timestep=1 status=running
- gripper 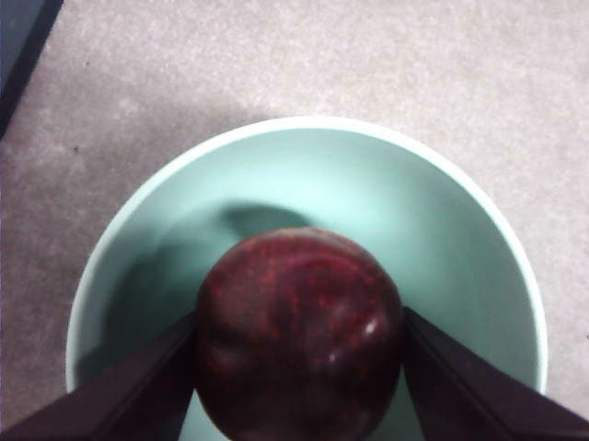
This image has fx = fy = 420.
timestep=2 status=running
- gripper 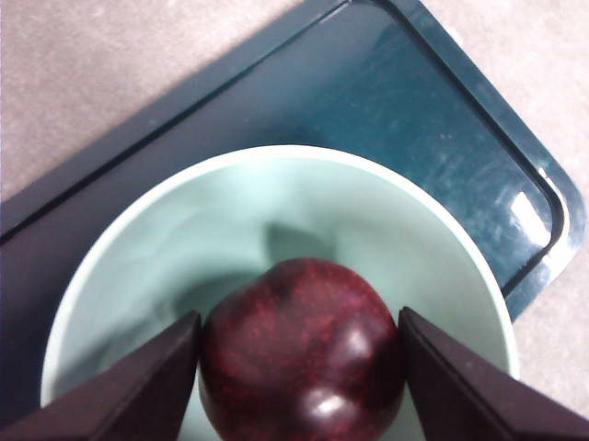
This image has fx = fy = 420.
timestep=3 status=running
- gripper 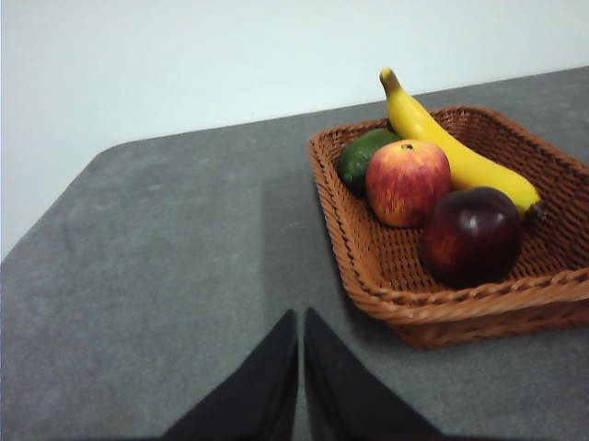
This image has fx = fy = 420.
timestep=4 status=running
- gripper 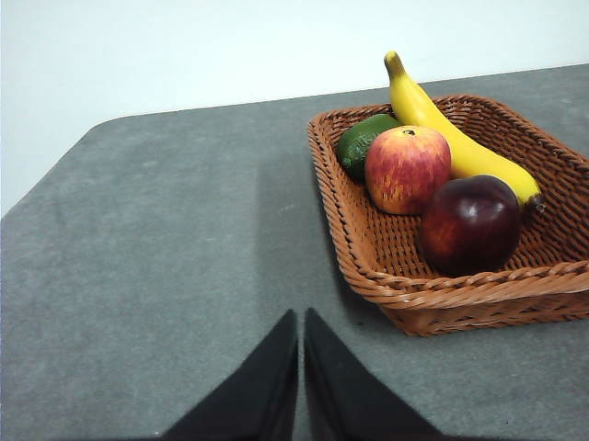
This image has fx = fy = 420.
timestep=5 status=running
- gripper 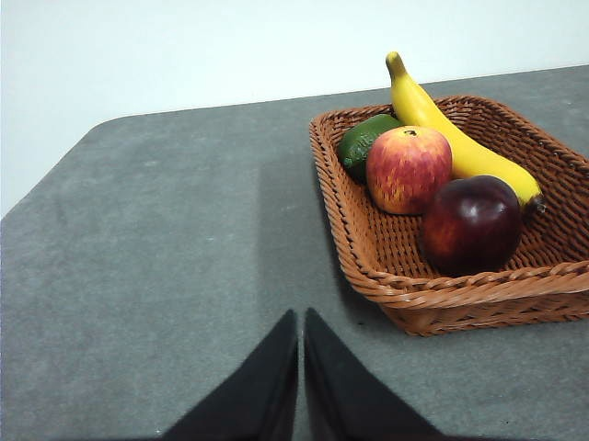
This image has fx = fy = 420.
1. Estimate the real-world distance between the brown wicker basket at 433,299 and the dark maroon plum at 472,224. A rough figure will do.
approximately 76 mm
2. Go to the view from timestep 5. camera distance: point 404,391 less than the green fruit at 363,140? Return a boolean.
true
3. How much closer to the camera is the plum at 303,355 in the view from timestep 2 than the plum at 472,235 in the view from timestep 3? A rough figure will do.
170 mm
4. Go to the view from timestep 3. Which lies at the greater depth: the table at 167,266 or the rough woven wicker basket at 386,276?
the table
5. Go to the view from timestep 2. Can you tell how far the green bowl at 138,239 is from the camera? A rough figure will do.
approximately 114 mm
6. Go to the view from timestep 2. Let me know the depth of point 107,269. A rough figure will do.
approximately 108 mm
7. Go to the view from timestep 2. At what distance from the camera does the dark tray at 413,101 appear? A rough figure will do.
approximately 190 mm
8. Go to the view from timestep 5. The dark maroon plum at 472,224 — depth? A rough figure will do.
approximately 264 mm
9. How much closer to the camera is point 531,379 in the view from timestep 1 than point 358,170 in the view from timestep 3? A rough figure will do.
284 mm
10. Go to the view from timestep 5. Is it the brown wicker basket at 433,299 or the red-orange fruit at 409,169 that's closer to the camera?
the brown wicker basket
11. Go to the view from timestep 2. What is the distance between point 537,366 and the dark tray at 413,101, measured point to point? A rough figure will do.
approximately 129 mm
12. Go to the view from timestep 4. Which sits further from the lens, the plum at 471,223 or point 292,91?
point 292,91
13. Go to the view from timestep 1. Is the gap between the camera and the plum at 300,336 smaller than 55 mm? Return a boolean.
false
